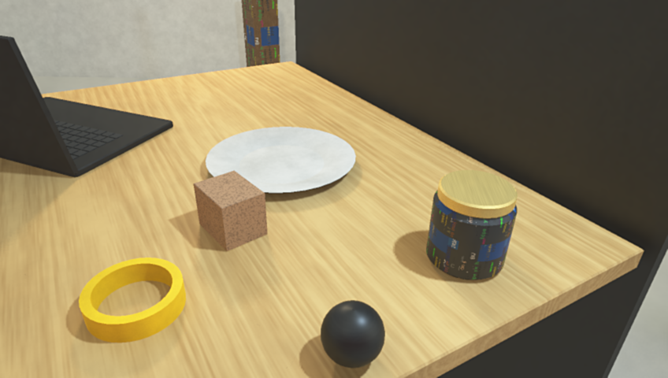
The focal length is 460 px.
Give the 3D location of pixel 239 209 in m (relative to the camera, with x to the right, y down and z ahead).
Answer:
(-0.110, 0.023, 0.536)

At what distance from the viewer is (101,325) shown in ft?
1.381

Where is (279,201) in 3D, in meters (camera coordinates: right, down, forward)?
(-0.077, 0.017, 0.651)

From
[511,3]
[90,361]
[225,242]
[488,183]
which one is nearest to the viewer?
[90,361]

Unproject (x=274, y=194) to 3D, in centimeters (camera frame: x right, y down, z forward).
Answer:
(-8.6, 0.7, 66.8)

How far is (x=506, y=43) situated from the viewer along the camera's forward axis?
689mm

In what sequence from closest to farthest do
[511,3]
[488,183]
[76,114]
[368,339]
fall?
[368,339] → [488,183] → [511,3] → [76,114]

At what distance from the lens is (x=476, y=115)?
2.540 feet

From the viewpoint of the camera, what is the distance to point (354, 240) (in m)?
0.573

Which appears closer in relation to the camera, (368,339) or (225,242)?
(368,339)

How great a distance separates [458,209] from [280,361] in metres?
0.228

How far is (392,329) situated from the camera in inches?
17.68

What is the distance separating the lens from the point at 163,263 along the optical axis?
493mm

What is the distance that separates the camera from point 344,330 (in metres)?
0.382

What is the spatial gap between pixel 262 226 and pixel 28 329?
256 mm

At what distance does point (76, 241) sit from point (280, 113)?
1.599ft

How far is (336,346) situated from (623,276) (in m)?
0.450

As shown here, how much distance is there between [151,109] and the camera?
953 millimetres

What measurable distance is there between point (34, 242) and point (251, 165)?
0.307 m

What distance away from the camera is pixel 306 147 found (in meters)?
0.795

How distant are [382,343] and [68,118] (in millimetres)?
769

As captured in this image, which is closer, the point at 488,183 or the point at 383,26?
the point at 488,183

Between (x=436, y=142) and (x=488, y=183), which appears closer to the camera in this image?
(x=488, y=183)
